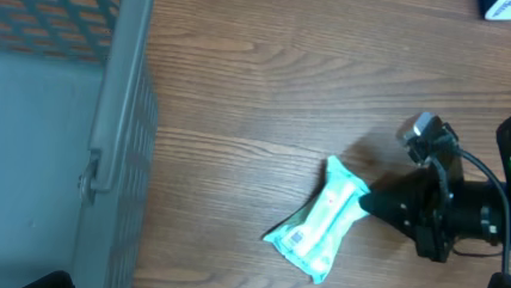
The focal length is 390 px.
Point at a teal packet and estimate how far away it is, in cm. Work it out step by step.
Pixel: (305, 238)
Edge pixels: (291, 261), (358, 178)
Size in the image = √((358 - 291)² + (261 - 178)²) = 107 px
True size ≈ 12.4 cm
Depth = focal length · true size / size in the image = 390 · 12.4 / 107 = 45.2 cm
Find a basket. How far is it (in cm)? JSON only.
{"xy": [24, 100], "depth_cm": 44.9}
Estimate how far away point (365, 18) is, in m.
0.51
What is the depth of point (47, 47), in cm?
41.4
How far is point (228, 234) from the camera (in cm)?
45.8
